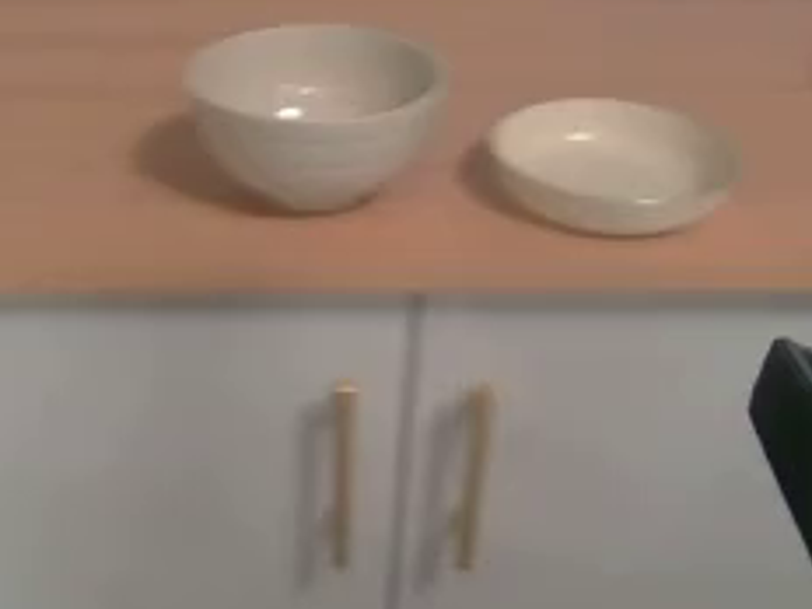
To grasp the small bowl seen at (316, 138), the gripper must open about 11.9 centimetres.
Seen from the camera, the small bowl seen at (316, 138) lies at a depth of 55.3 centimetres.
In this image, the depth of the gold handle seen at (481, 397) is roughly 63.3 centimetres.
